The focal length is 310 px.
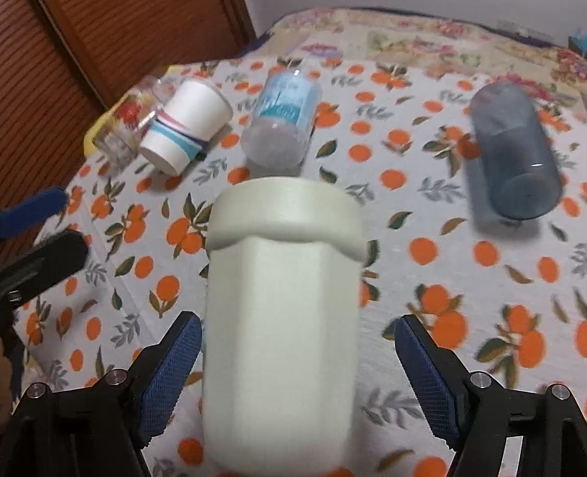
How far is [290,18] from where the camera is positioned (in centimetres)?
109.6

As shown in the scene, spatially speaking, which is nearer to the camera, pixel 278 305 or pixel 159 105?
pixel 278 305

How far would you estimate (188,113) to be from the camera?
0.838ft

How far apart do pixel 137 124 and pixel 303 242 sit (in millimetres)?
284

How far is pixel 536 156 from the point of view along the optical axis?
0.492ft

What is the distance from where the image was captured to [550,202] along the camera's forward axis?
0.161 meters

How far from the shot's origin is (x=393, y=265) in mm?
199

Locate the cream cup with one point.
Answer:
(282, 328)

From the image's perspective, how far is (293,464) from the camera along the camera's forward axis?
3.76 inches

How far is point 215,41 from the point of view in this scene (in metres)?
1.004

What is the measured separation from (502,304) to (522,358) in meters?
0.041

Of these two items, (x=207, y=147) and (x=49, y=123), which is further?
(x=49, y=123)

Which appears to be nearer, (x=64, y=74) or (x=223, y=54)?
(x=64, y=74)

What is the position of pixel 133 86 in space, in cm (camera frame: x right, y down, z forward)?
(-49.0, -45.8, 75.0)

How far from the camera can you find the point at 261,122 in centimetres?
22.4

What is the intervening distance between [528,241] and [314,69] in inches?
12.18

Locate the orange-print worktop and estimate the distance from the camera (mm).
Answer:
(529, 293), 163 mm

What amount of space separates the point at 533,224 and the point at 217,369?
0.795 ft

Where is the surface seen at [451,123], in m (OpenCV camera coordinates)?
(0.154, -0.112, 0.253)
